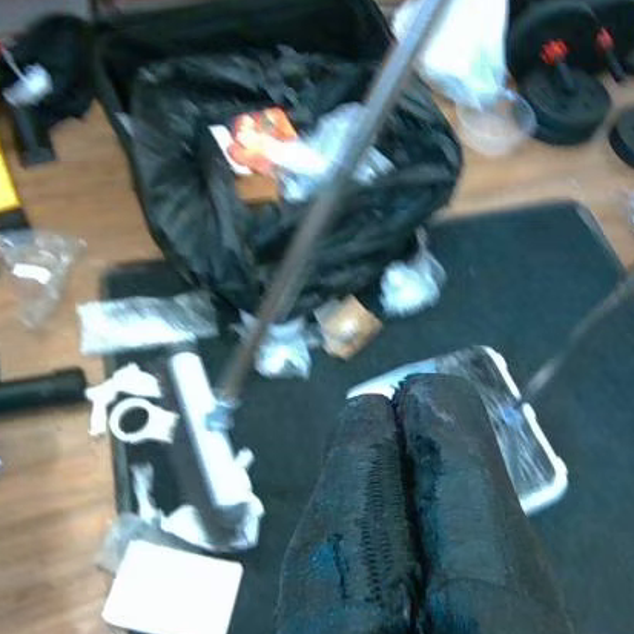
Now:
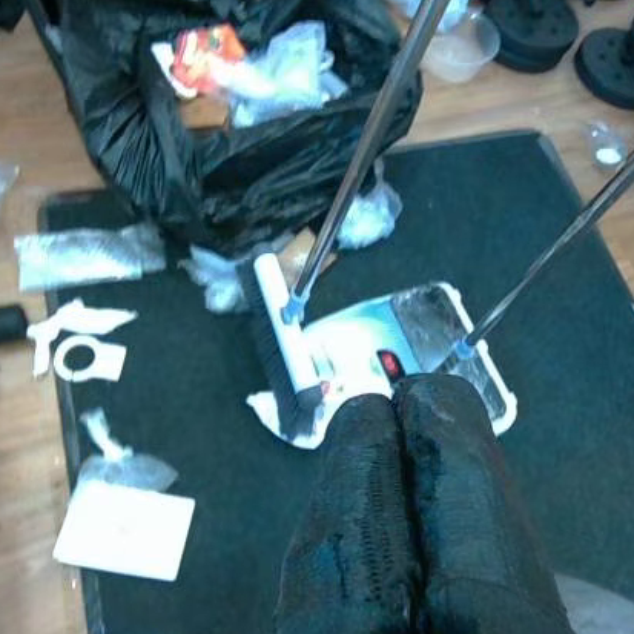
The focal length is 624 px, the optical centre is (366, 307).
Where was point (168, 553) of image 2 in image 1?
[215, 618]
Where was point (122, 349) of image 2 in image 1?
[175, 411]
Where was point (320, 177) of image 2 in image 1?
[365, 245]
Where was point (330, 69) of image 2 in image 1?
[376, 146]
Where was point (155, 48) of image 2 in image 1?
[214, 130]
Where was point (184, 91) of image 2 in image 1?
[240, 168]
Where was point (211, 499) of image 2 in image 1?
[257, 563]
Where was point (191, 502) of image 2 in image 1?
[238, 567]
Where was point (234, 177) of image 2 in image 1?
[284, 246]
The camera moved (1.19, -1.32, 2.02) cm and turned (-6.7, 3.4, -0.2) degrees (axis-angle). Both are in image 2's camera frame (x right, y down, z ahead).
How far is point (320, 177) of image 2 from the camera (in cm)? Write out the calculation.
In image 1: (365, 245)
Lens distortion: small
Without the rotation = (365, 245) rotated by (6.7, -3.4, 0.2) degrees = (328, 170)
Disparity in x = 328 - 320 = 8 px, too small to triangulate
Depth: about 90.4 cm
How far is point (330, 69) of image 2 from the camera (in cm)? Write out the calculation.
In image 1: (376, 146)
Lens distortion: small
Without the rotation = (376, 146) rotated by (6.7, -3.4, 0.2) degrees = (339, 65)
Disparity in x = 339 - 330 = 9 px, too small to triangulate
Depth: about 96.7 cm
